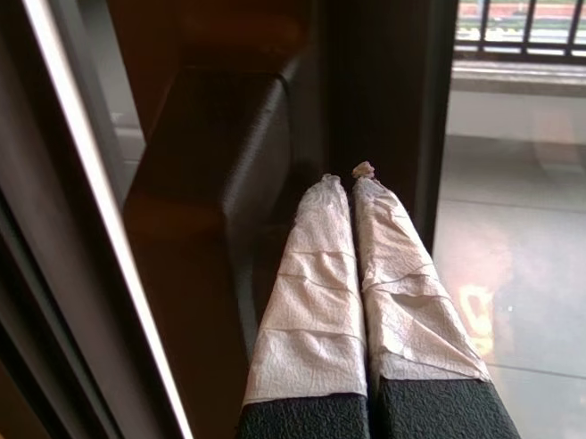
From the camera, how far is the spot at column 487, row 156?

Roughly 2.05 m from the viewpoint.

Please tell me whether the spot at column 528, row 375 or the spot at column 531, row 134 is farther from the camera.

My answer is the spot at column 531, row 134.

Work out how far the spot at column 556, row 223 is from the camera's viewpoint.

Roughly 1.77 m.

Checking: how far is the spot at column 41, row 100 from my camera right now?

It's about 0.24 m away.

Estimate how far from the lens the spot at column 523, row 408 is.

About 1.29 m.

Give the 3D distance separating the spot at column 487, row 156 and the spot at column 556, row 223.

It comes to 0.38 m.

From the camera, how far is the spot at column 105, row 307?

Roughly 0.31 m.

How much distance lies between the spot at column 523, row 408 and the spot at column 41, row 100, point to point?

Best guess: 1.31 m.

